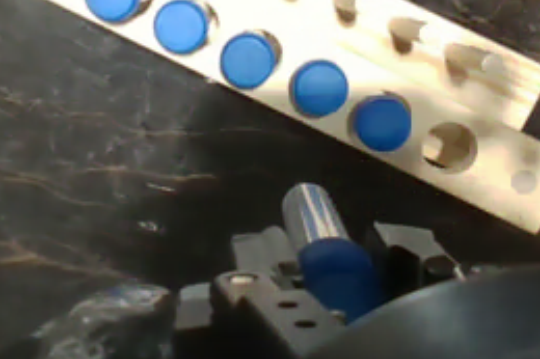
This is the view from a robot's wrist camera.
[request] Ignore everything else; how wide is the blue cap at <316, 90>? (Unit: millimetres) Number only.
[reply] 22
